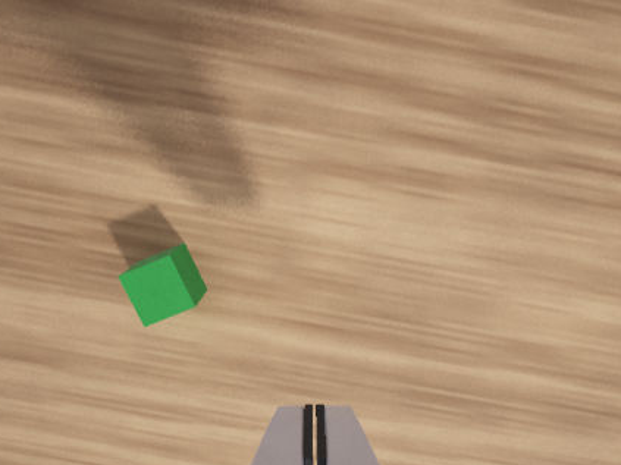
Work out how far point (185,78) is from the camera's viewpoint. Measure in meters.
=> 0.18 meters
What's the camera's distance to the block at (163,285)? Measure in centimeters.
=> 18 centimeters
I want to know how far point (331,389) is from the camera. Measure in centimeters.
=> 20 centimeters
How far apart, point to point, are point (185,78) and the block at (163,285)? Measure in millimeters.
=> 70 millimeters
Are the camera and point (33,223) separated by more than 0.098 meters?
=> yep
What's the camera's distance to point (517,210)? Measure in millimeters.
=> 187 millimeters
